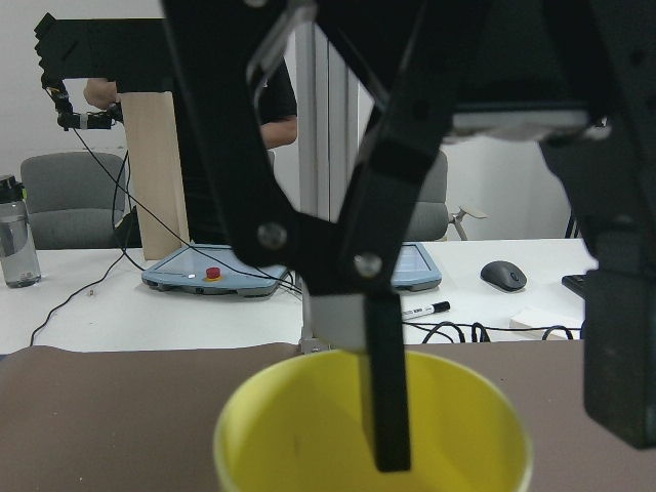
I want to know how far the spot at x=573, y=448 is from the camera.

42.5cm

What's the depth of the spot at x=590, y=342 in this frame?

12.7cm

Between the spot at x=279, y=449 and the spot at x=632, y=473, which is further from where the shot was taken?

the spot at x=632, y=473

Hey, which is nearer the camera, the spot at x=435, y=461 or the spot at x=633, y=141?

the spot at x=633, y=141

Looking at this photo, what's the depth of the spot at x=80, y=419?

47.3cm

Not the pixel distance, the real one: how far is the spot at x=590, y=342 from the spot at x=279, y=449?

8.9cm

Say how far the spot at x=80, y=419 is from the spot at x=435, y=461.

45.1cm

